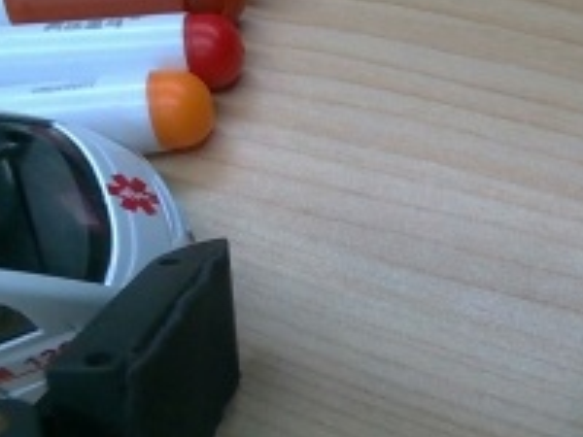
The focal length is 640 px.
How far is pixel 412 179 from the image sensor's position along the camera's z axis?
4.77 inches

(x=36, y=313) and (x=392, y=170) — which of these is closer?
(x=36, y=313)

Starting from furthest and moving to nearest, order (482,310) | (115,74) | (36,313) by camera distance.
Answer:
(115,74) → (482,310) → (36,313)

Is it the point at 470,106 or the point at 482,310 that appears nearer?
the point at 482,310

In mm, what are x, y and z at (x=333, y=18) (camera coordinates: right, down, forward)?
(10, -46, 147)

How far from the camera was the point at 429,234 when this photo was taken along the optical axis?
11.5 cm

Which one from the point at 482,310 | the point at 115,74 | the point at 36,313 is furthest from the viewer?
the point at 115,74

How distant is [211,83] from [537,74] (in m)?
0.07

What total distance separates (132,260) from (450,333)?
2.04 inches

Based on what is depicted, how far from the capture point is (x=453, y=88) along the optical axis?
0.13m

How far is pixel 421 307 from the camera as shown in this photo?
0.11 m

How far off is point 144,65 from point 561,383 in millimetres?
95

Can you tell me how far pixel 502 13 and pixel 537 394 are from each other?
89 millimetres

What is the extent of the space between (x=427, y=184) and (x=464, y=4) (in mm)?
52

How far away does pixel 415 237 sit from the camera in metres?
0.12

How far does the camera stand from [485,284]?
0.11m

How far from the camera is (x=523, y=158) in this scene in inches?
4.74

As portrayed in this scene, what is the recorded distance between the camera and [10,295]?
83mm

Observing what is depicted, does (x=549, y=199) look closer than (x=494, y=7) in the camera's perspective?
Yes

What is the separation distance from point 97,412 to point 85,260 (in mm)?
29

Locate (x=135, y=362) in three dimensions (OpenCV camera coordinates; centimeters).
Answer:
(-1.4, 1.4, 6.3)

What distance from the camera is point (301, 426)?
10.0 cm

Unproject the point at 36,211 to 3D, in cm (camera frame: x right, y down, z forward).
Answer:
(-3.2, -0.1, 8.8)
